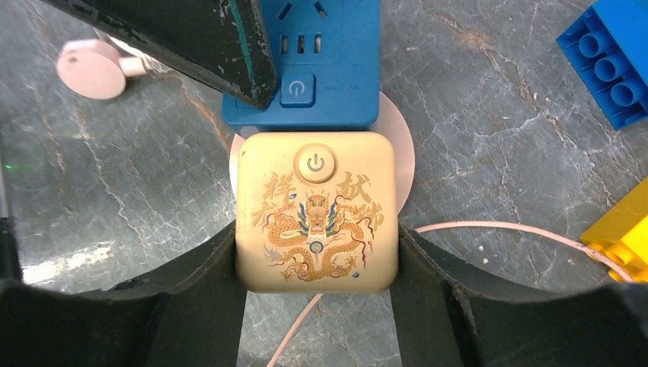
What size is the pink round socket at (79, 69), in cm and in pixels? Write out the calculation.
Actual size ≈ 4.0 cm
Endpoints: (56, 69), (121, 69)
Size in the image = 121 − 56 = 65 px
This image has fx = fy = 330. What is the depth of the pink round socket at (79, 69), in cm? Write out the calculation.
Distance from the camera = focal length × actual size / size in the image = 330 × 4.0 / 65 = 20.3 cm
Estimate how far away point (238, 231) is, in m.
0.112
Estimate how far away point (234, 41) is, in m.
0.102
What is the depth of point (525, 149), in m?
0.192
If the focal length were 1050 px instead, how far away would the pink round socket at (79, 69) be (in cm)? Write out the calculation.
Distance from the camera = focal length × actual size / size in the image = 1050 × 4.0 / 65 = 64.6 cm
